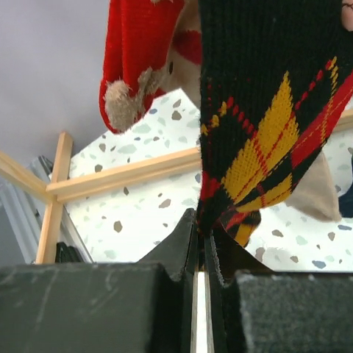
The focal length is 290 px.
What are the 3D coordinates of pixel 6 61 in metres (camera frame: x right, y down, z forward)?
(-0.235, -0.159, 0.423)

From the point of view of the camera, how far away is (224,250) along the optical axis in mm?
89

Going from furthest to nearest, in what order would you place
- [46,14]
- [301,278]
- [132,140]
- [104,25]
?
[132,140]
[104,25]
[46,14]
[301,278]

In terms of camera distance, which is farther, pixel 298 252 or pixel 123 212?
pixel 123 212

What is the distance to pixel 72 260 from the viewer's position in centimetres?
42.5

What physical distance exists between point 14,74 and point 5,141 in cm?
12.2

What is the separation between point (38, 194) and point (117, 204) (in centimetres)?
11.3

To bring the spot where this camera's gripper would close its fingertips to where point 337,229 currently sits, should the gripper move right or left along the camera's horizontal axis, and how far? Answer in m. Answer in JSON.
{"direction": "right", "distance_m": 0.192}

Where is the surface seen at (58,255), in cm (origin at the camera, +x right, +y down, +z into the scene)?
(-16.9, 11.5, 43.3)

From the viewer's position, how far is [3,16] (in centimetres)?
38.8

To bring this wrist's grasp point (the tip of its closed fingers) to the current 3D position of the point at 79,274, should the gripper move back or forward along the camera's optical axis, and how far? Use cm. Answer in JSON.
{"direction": "back", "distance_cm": 11.4}

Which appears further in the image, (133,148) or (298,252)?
(133,148)

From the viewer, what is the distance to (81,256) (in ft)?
1.433

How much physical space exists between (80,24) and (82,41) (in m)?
0.024

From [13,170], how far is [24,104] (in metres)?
0.135

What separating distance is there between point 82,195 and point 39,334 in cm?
45.7

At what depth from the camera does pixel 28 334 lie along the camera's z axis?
0.101ft

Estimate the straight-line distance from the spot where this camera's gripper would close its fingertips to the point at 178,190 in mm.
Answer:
295

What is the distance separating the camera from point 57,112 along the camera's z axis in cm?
51.4

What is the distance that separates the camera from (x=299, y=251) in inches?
13.84

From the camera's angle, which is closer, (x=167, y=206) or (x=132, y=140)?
(x=167, y=206)

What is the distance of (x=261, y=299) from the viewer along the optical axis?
31 mm

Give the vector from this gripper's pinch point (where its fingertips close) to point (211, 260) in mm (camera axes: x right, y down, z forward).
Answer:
(-3, 4, -66)

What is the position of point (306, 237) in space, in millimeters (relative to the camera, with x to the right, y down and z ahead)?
(167, 78, 357)

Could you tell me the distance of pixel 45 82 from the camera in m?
0.470

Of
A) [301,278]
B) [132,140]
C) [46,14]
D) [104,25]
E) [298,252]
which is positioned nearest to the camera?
[301,278]

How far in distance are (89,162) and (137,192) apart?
0.386 ft
